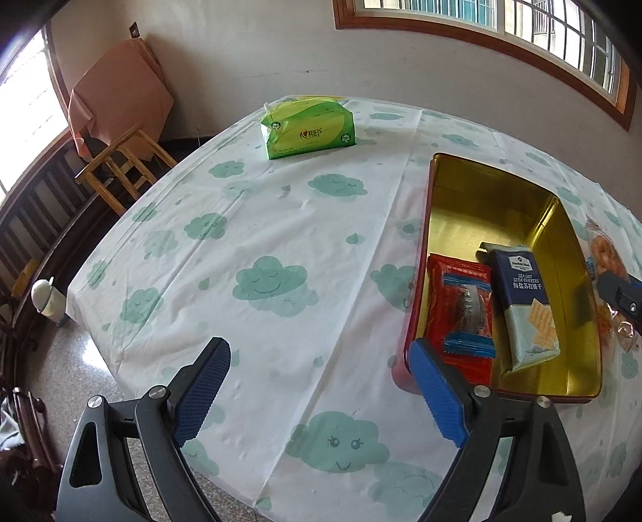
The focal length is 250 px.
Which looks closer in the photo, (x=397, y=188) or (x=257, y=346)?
(x=257, y=346)

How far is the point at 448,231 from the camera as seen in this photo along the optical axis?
22.6cm

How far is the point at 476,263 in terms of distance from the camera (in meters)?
0.189

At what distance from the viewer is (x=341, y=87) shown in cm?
99.8

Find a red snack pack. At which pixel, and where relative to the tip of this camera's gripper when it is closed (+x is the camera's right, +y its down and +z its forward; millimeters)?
[460,313], offset (95, -8, 14)

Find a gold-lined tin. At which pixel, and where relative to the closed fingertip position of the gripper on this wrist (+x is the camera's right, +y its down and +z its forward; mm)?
(508, 188), offset (223, -135, 84)

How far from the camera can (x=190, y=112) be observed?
1.505 m

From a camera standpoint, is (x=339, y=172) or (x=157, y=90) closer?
(x=339, y=172)

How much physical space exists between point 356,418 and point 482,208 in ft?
0.852

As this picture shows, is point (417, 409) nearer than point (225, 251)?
Yes

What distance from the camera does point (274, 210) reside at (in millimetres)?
268

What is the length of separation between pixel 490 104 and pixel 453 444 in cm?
124.1

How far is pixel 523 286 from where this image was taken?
0.527 feet

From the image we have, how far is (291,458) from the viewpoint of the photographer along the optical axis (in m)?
0.132

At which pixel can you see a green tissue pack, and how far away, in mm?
[306, 128], 307 mm

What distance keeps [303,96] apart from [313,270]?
588 mm

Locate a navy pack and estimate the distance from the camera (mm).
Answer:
[524, 304], 152 mm

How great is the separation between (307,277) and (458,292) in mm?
124

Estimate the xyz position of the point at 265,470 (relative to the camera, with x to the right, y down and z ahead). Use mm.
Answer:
(-37, 135, 127)

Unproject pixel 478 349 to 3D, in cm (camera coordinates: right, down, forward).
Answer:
(10.5, 5.0, 13.3)

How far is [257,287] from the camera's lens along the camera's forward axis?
21.2cm
